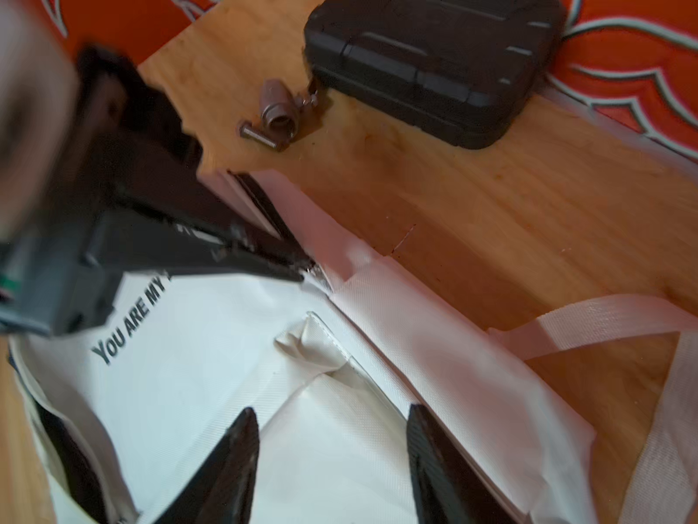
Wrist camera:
depth of the surface at x=145, y=152
[a] 101 mm
[b] 209 mm
[c] 433 mm
a
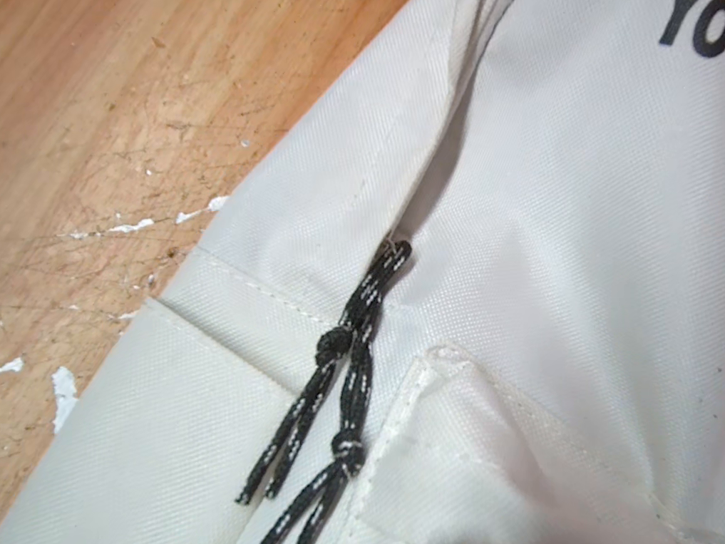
depth of the surface at x=412, y=153
[a] 242 mm
[b] 153 mm
b
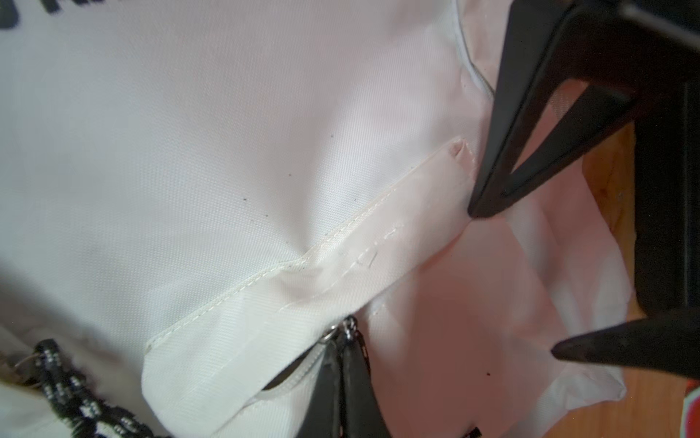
depth of the surface at x=509, y=129
[a] 178 mm
[b] 388 mm
[c] 38 mm
[d] 82 mm
d
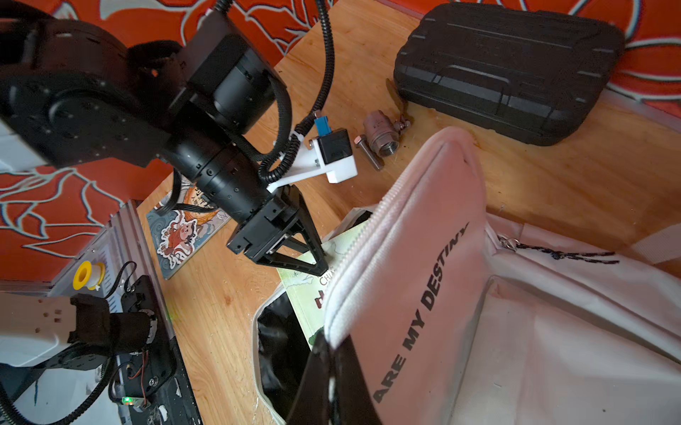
depth of the surface at x=529, y=285
[a] 175 mm
[b] 255 mm
[c] 120 mm
[d] 371 mm
b
